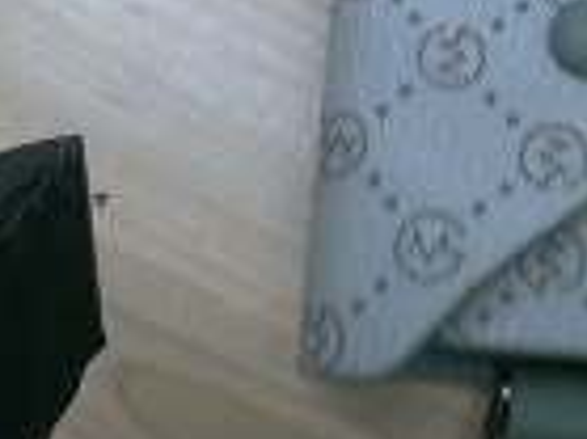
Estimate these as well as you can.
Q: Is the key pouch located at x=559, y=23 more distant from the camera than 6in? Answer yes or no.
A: No.
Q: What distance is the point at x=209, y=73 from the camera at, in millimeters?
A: Looks like 142mm.
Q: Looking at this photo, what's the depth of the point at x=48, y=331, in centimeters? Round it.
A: I'd estimate 9cm.
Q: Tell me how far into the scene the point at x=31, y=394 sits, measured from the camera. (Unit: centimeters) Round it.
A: 9cm.
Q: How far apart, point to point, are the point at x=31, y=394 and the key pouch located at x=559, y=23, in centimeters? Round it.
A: Best guess: 7cm.
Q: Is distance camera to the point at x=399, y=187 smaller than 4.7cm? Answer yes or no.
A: No.
